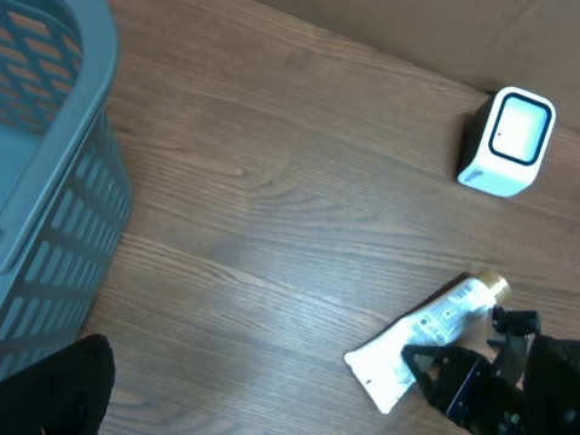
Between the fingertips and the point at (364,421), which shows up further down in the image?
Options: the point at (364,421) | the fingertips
the point at (364,421)
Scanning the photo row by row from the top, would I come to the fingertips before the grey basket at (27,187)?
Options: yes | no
no
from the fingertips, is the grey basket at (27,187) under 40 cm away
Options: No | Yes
Yes
